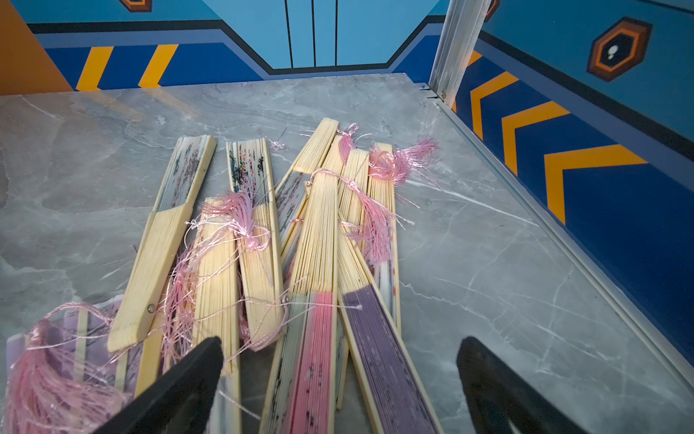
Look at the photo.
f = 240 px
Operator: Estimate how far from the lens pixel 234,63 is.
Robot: 373 millimeters
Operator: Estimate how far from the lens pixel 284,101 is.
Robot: 352 millimeters
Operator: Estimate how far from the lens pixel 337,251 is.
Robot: 167 millimeters
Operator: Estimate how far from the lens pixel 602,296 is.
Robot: 184 millimeters
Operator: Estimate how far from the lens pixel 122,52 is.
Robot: 337 millimeters
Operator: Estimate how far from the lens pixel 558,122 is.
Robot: 284 millimeters
